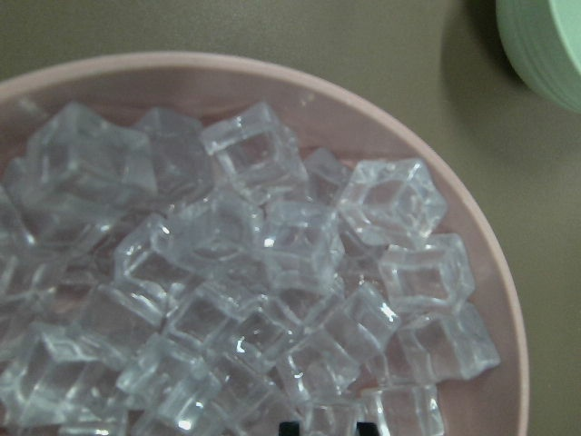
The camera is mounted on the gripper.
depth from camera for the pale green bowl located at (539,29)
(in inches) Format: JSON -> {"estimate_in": 7.8}
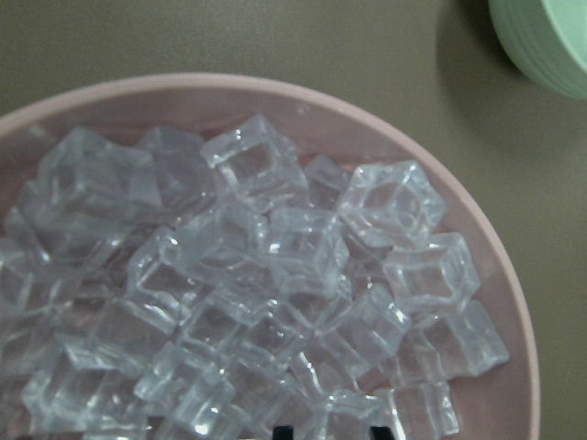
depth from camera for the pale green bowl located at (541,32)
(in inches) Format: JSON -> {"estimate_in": 7.9}
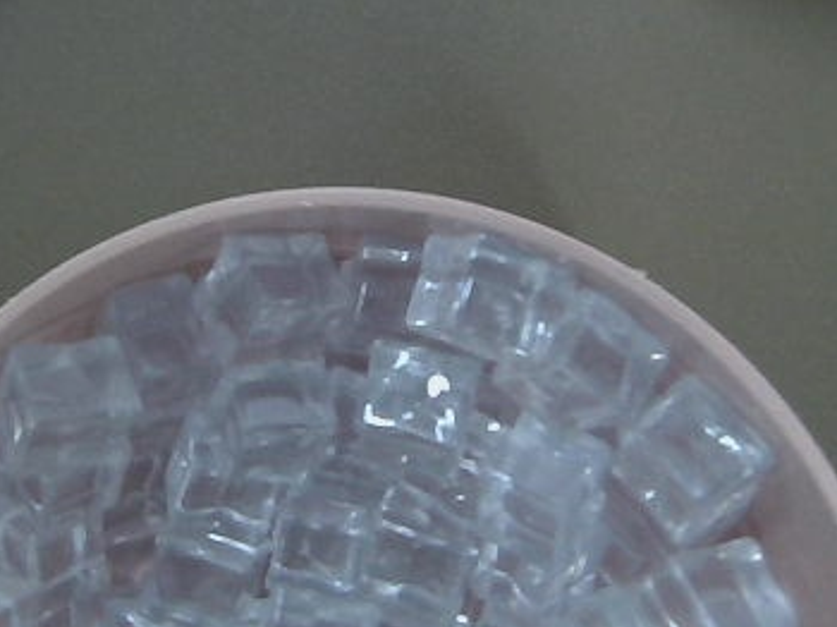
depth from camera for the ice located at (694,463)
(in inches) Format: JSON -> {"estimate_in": 8.3}
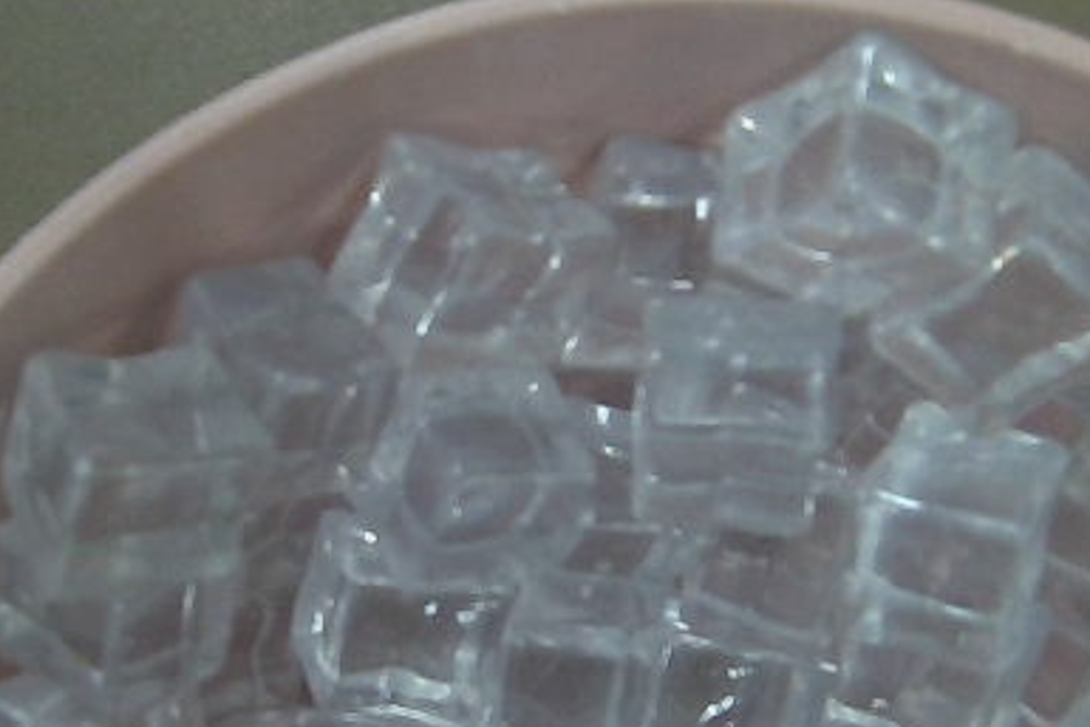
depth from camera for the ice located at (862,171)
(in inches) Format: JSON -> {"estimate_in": 5.6}
